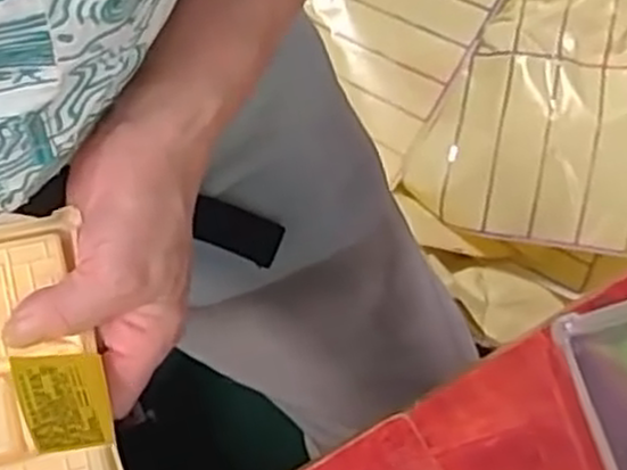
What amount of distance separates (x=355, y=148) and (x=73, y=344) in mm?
251

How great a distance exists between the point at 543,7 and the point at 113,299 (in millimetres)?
683

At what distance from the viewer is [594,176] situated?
823 millimetres

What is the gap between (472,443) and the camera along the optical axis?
34.9 cm

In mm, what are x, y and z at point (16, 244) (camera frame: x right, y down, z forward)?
(-125, 4, 335)

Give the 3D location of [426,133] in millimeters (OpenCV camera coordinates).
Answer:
(101, -98, 857)

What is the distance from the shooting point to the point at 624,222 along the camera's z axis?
81.9 centimetres

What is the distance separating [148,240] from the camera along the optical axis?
1.003ft

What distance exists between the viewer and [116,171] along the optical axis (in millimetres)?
314

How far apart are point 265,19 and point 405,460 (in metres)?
0.182

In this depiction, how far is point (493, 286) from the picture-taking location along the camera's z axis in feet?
2.792

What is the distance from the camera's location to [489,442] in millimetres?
351

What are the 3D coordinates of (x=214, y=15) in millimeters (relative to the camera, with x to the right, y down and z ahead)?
(-39, -83, 320)

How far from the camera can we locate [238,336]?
54.9 cm

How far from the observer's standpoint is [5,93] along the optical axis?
0.260m
